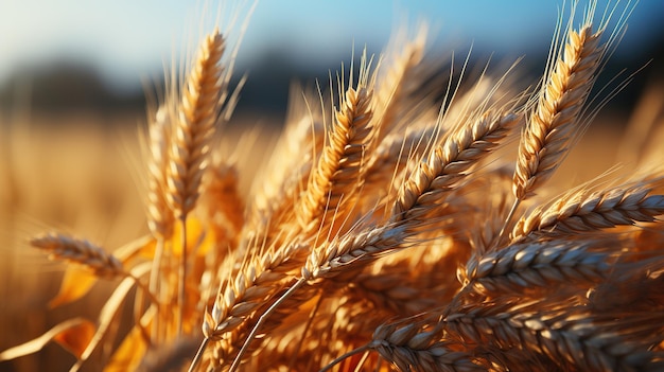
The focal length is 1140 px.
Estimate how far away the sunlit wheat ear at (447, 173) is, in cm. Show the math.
Edges: (502, 112), (392, 222)
Real size ≈ 6.9 cm
Size in the image = √((502 - 392)² + (222 - 112)²) = 156 px
Depth = focal length · real size / size in the image = 1140 · 6.9 / 156 = 50.4 cm
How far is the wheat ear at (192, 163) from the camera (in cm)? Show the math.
Edges: (225, 45), (177, 335)
Real size ≈ 14.9 cm
Size in the image = √((225 - 177)² + (335 - 45)²) = 294 px
Depth = focal length · real size / size in the image = 1140 · 14.9 / 294 = 57.8 cm
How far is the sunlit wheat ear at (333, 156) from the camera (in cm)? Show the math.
Edges: (371, 59), (309, 233)
Real size ≈ 8.6 cm
Size in the image = √((371 - 309)² + (233 - 59)²) = 185 px
Depth = focal length · real size / size in the image = 1140 · 8.6 / 185 = 53.0 cm
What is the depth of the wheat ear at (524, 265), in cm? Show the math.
Edges: (457, 275), (607, 261)
Real size ≈ 6.4 cm
Size in the image = √((607 - 457)² + (275 - 261)²) = 151 px
Depth = focal length · real size / size in the image = 1140 · 6.4 / 151 = 48.3 cm
